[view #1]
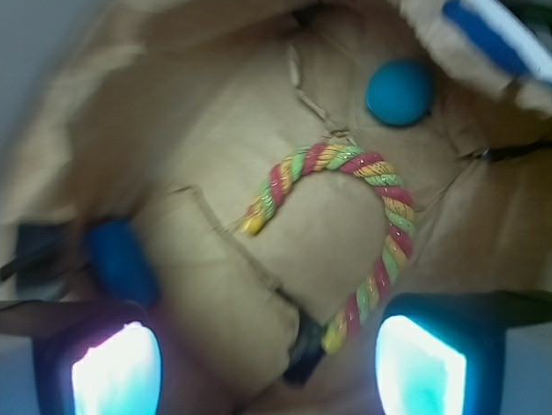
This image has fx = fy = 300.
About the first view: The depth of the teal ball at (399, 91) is 18.1 cm.
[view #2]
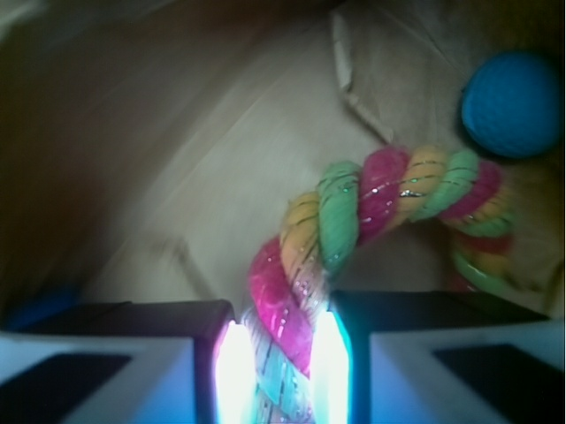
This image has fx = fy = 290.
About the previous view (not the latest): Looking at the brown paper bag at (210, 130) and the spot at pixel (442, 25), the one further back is the brown paper bag at (210, 130).
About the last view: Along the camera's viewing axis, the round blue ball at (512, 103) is 9.2 cm out.
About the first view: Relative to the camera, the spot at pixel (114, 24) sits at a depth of 14.2 cm.
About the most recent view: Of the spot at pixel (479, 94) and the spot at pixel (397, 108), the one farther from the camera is the spot at pixel (397, 108).
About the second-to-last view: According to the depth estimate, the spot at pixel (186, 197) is 21.0 cm from the camera.
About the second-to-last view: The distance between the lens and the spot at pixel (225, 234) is 20.8 cm.
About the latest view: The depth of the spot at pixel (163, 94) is 11.8 cm.
